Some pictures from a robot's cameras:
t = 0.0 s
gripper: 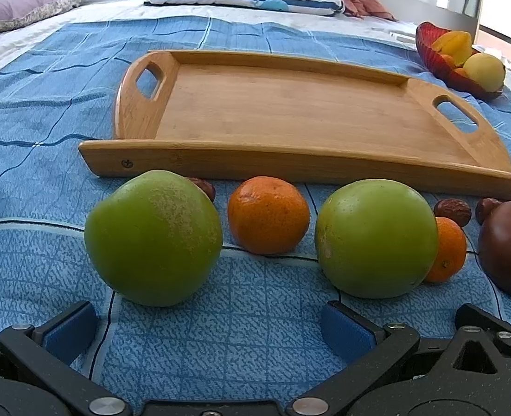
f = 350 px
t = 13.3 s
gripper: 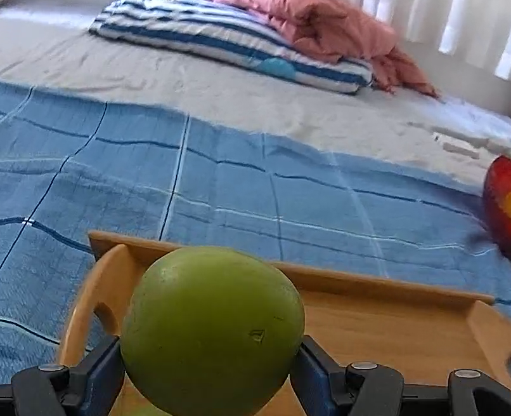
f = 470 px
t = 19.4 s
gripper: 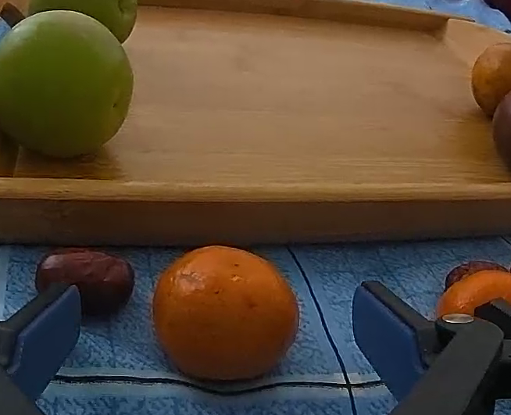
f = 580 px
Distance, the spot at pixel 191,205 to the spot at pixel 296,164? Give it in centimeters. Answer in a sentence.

Measured in 3D, the distance from the spot at pixel 191,205 to the spot at pixel 296,164 is 7.4 cm.

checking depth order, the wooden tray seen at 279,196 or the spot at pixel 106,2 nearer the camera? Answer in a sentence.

Looking at the wooden tray seen at 279,196 and the spot at pixel 106,2, the camera sits closer to the wooden tray seen at 279,196.

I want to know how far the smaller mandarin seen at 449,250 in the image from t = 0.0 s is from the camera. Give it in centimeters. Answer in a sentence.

Seen from the camera, the smaller mandarin seen at 449,250 in the image from t = 0.0 s lies at a depth of 15.8 cm.

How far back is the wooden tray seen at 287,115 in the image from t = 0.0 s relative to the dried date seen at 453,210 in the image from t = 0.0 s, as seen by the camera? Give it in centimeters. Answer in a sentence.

Behind the dried date seen at 453,210 in the image from t = 0.0 s, at a greater camera distance, sits the wooden tray seen at 287,115 in the image from t = 0.0 s, by 9.9 cm.

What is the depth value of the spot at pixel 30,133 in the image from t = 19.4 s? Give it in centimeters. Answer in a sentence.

From where the picture was taken, the spot at pixel 30,133 in the image from t = 19.4 s is about 20.8 cm away.

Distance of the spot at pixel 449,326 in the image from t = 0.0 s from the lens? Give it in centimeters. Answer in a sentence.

The estimated depth of the spot at pixel 449,326 in the image from t = 0.0 s from the camera is 15.2 cm.

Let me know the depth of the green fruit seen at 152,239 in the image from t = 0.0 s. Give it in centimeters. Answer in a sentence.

The z-distance from the camera to the green fruit seen at 152,239 in the image from t = 0.0 s is 11.9 cm.

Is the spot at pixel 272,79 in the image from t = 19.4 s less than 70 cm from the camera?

yes

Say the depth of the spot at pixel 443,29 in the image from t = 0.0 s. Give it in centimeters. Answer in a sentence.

Along the camera's viewing axis, the spot at pixel 443,29 in the image from t = 0.0 s is 62.2 cm out.

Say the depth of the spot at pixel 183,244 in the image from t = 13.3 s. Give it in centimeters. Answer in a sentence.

The spot at pixel 183,244 in the image from t = 13.3 s lies at roughly 38.7 cm from the camera.

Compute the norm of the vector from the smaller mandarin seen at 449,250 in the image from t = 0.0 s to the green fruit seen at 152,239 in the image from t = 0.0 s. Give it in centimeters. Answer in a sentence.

Going straight from the smaller mandarin seen at 449,250 in the image from t = 0.0 s to the green fruit seen at 152,239 in the image from t = 0.0 s covers 14.3 cm.

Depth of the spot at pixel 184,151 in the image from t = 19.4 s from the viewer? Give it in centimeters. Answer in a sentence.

The image puts the spot at pixel 184,151 in the image from t = 19.4 s at a depth of 25.3 cm.

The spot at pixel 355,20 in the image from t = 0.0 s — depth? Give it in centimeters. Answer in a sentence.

The spot at pixel 355,20 in the image from t = 0.0 s has a depth from the camera of 109.1 cm.

